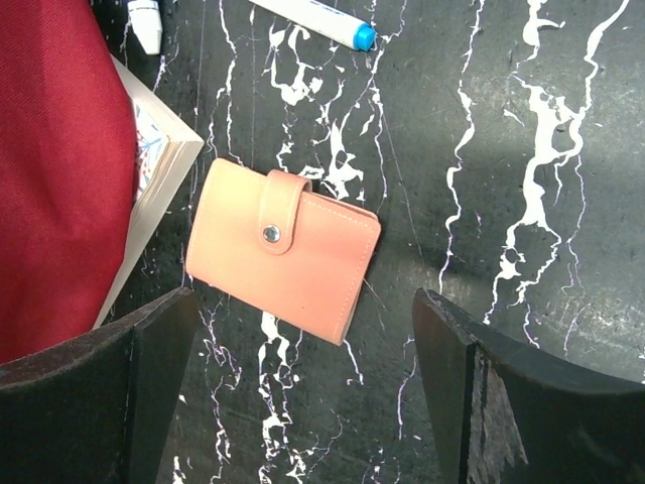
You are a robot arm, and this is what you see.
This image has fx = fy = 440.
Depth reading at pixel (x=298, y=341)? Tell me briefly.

Somewhere near 268 mm.

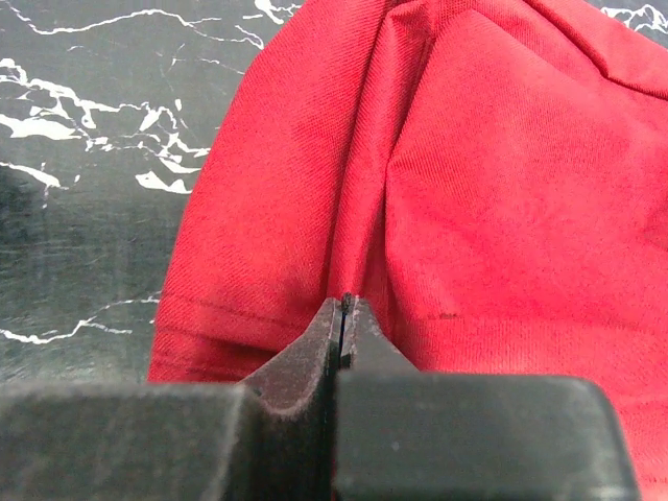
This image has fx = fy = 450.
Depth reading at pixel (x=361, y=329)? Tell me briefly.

Somewhere near 110 mm.

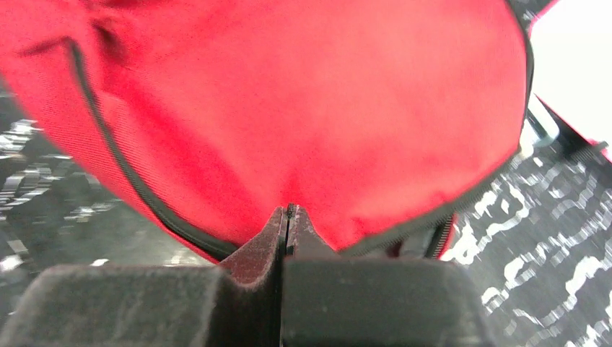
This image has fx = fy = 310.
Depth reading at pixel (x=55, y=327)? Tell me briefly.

Somewhere near 30 mm.

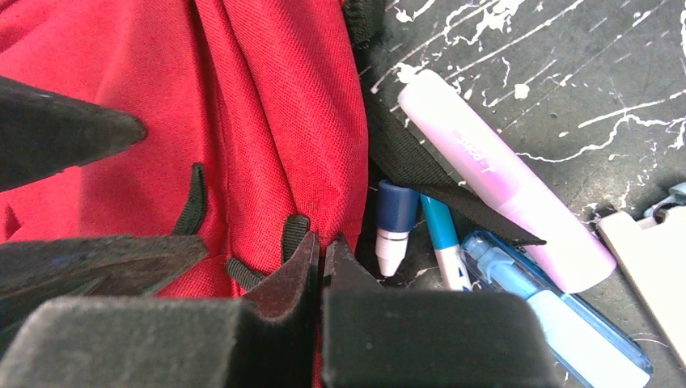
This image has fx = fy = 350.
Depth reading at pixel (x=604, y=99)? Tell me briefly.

Somewhere near 144 mm.

